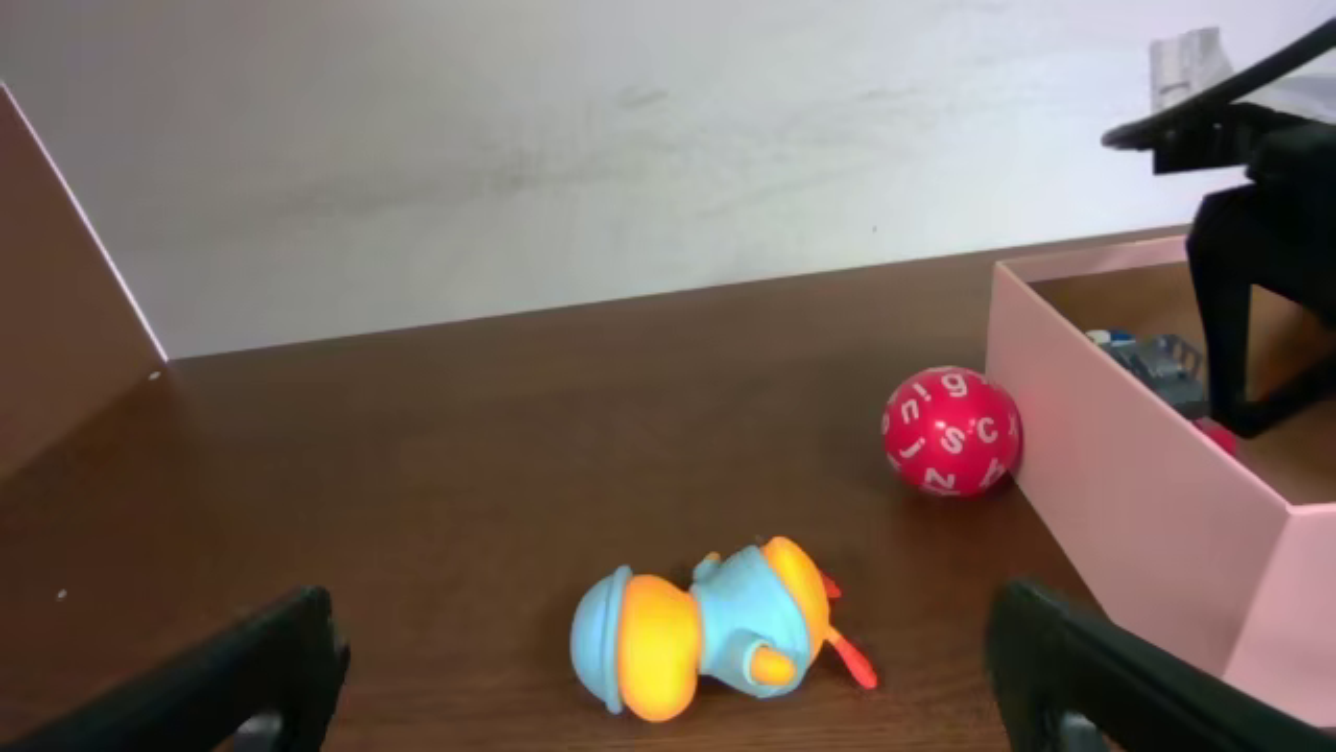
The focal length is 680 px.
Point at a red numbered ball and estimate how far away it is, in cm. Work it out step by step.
Location: (948, 418)
Opposite edges: (884, 431), (1019, 431)
Size in pixels = 1019 − 884 = 135 px
Real size ≈ 6.2 cm
Depth = focal length × real size ÷ size in pixels = 680 × 6.2 ÷ 135 = 31.2 cm
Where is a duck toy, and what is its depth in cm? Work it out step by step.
Location: (740, 629)
Opposite edges: (570, 652), (830, 611)
Size in pixels = √((830 − 570)² + (652 − 611)²) = 263 px
Real size ≈ 10.2 cm
Depth = focal length × real size ÷ size in pixels = 680 × 10.2 ÷ 263 = 26.4 cm
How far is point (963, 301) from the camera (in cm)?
52.6
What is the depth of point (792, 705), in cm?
26.1
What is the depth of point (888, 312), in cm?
53.2
